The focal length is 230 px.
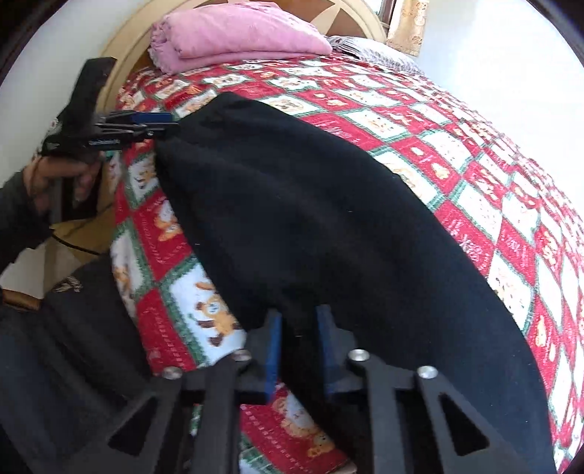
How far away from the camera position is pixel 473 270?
5.41 inches

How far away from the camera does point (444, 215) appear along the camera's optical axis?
0.657ft

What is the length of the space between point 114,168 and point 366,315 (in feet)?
1.21

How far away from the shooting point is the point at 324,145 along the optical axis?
0.619ft

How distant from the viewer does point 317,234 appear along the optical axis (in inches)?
5.97

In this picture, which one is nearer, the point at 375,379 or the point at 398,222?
the point at 375,379

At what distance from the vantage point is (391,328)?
12.0cm

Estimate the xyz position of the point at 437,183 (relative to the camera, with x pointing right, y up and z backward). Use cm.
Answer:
(17.5, 6.7, -23.1)

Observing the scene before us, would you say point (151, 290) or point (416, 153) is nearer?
point (151, 290)

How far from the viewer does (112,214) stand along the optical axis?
20.9 centimetres

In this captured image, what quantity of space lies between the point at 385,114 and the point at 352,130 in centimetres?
13.6

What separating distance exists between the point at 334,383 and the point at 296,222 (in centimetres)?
11.2

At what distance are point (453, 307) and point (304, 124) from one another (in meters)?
0.20

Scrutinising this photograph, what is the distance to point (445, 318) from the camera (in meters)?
0.12

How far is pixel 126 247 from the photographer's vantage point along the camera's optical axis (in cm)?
18.1

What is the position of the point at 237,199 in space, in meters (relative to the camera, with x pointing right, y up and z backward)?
(-0.042, 0.029, -0.172)

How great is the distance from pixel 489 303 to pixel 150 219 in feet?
1.01

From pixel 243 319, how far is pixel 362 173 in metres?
0.14

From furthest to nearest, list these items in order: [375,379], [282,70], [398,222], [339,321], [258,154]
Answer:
[282,70]
[258,154]
[398,222]
[339,321]
[375,379]

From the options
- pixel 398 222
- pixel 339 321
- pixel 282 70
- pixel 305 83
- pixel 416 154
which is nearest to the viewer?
pixel 339 321

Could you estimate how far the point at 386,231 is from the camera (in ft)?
0.49

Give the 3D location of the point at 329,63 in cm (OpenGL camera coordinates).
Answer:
(11.7, 56.6, -57.8)

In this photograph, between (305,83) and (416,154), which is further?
(305,83)
